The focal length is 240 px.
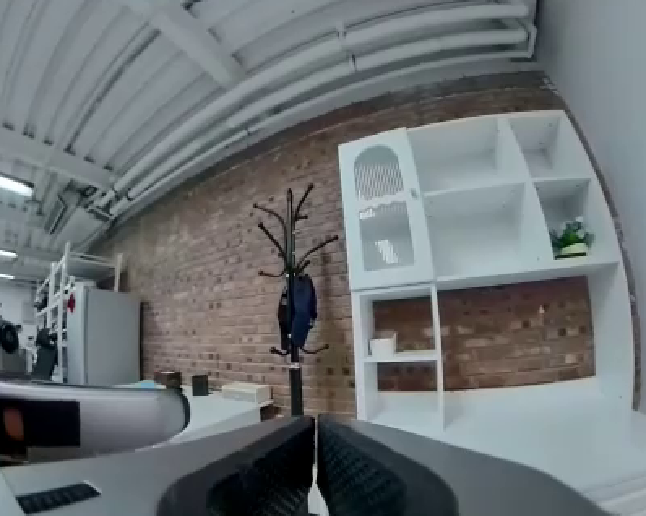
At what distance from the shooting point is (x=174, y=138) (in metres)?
1.62

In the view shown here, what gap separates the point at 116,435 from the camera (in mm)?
74

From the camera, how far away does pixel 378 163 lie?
1.01 m

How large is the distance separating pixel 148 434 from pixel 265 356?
4.522 feet

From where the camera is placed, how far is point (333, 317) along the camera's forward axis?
124.7cm

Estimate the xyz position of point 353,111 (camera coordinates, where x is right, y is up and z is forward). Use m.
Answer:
(0.201, 0.982, 1.549)

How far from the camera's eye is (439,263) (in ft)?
3.40

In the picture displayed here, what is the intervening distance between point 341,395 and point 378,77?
181.8 centimetres

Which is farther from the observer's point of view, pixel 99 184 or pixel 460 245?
pixel 99 184

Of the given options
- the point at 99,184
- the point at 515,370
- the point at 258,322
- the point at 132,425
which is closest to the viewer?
the point at 132,425

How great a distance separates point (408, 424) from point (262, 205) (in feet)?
4.91

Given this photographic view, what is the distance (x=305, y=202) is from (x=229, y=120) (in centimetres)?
83.0

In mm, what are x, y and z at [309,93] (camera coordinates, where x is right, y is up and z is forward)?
(-82, 1074, 1482)

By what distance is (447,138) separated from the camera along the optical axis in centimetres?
100.4

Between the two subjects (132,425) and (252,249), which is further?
(252,249)

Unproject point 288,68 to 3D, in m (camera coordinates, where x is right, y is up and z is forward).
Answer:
(-0.189, 1.093, 1.259)

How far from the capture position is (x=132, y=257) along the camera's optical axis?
230.2 cm

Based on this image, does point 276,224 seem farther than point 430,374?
Yes

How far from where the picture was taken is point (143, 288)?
207.3cm

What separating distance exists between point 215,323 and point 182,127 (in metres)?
1.43

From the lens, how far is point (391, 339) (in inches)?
35.21

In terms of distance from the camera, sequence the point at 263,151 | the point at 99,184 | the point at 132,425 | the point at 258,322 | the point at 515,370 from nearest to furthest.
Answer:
the point at 132,425 → the point at 515,370 → the point at 258,322 → the point at 263,151 → the point at 99,184

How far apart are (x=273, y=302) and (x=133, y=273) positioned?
1895mm
